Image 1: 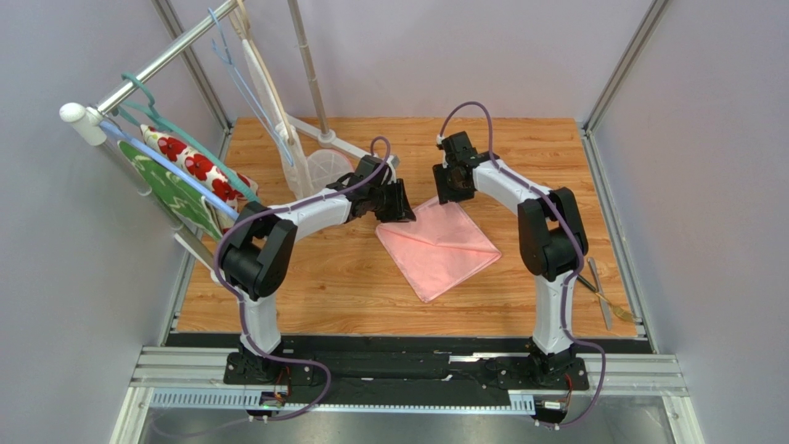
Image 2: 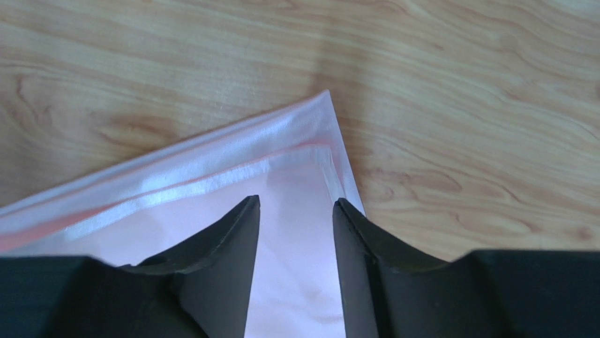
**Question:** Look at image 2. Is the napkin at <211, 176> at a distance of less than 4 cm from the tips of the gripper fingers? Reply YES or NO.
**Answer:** NO.

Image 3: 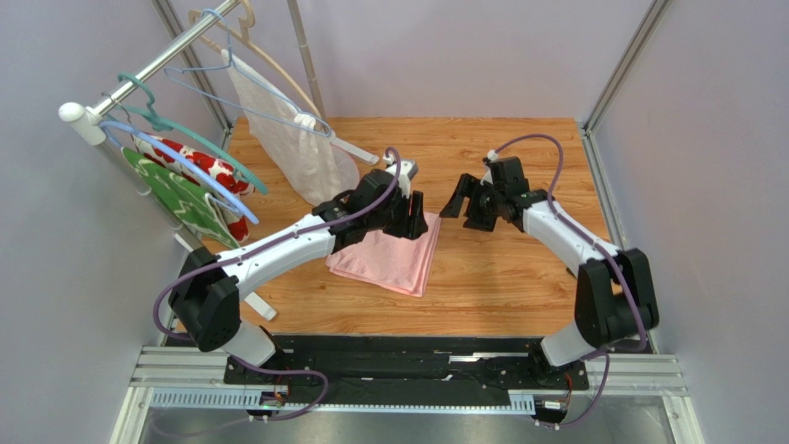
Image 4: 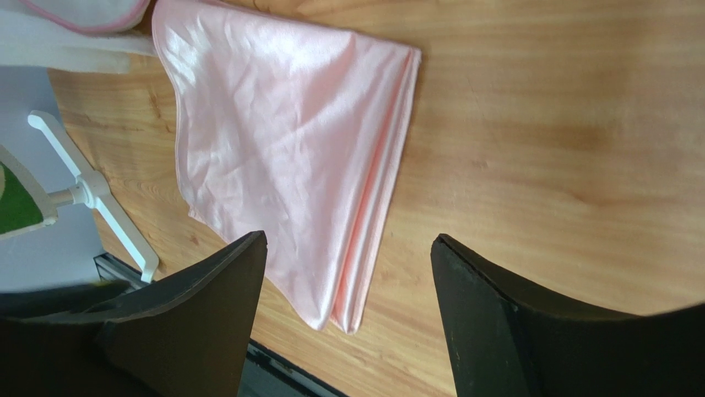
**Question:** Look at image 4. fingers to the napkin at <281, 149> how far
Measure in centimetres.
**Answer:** It measures 17.7 cm.

